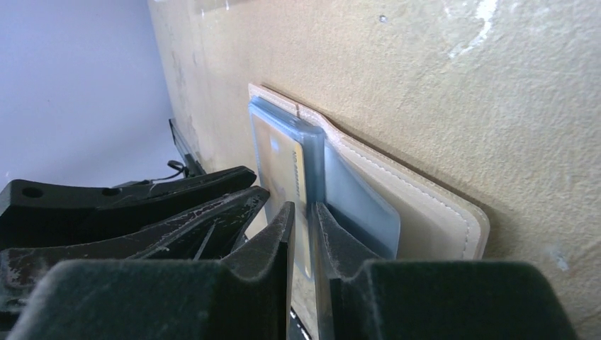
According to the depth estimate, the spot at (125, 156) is 27.3 inches from the camera.
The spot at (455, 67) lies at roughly 3.1 inches from the camera.
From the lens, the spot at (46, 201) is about 5.8 inches away.
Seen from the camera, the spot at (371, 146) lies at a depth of 4.5 inches.
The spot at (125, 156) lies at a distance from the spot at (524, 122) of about 30.6 inches.
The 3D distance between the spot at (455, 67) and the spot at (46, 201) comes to 7.2 inches.
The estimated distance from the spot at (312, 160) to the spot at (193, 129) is 15.5 inches.
